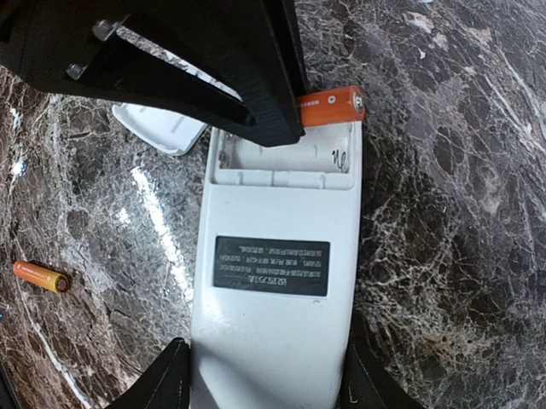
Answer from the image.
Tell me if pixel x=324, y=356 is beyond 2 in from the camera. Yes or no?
Yes
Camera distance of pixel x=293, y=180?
~3.7 in
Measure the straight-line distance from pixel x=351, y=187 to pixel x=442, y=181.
~1.7 in
